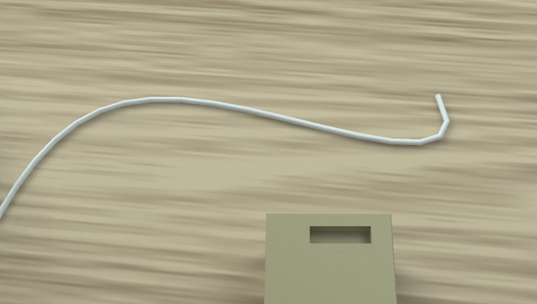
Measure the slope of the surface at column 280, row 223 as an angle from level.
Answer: Approximately 0°.
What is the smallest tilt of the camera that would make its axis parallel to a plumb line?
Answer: Approximately 28°.
